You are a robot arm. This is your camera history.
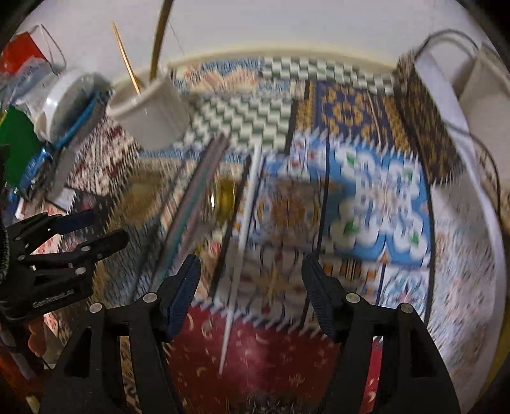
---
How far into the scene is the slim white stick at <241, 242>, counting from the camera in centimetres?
18.0 centimetres

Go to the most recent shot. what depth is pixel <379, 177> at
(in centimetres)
17.6 centimetres

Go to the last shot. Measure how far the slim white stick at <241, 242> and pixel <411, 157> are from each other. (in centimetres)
23.3 centimetres

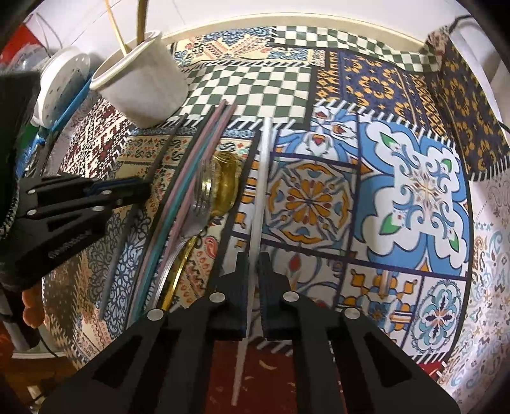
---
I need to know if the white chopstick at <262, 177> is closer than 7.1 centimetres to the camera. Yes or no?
no

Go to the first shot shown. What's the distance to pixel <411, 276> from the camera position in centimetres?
13.5 centimetres

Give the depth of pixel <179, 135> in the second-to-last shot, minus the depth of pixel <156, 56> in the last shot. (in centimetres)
11.2 centimetres

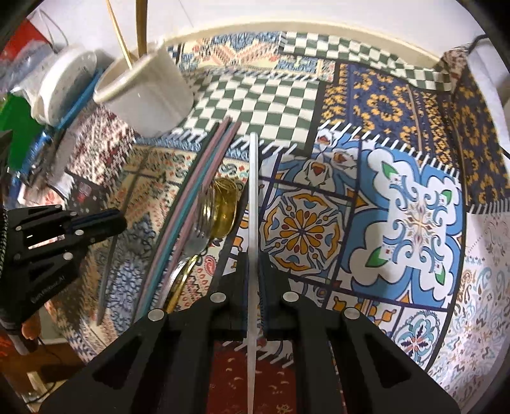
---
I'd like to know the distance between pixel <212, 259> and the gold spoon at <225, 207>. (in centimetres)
4.3 centimetres

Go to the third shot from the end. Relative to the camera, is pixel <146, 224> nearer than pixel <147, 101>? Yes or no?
no

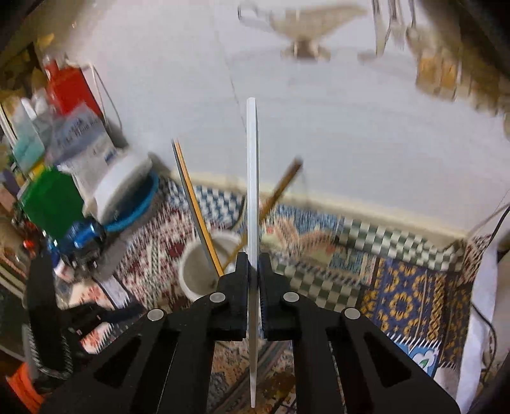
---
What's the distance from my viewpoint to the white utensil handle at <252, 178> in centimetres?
10.8 centimetres

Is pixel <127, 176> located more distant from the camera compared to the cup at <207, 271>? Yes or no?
yes

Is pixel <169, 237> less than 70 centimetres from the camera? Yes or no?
yes

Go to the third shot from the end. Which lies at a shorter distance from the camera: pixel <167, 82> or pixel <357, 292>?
pixel <357, 292>

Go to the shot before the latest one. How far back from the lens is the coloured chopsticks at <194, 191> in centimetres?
16.6 centimetres

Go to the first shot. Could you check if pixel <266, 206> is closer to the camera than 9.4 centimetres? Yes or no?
no

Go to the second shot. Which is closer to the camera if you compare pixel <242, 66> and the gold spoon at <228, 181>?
the gold spoon at <228, 181>

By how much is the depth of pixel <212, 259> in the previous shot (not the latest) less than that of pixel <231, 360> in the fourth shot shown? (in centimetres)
6.0 centimetres

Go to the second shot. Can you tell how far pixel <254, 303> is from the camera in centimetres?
11.9 centimetres

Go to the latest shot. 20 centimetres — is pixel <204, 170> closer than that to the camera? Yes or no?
no

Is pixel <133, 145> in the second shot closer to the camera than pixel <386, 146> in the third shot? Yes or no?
no

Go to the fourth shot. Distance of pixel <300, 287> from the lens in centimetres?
25.8 centimetres

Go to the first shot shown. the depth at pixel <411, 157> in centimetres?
17.7 centimetres

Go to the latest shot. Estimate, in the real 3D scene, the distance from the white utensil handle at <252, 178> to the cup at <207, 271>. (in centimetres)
18.5 centimetres

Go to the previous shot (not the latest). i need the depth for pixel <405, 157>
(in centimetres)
13.3 centimetres

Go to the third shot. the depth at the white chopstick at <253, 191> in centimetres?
14.7 centimetres

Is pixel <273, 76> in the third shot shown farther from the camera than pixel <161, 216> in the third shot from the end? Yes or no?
yes

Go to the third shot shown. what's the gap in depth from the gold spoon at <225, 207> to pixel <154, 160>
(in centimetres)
4.9 centimetres

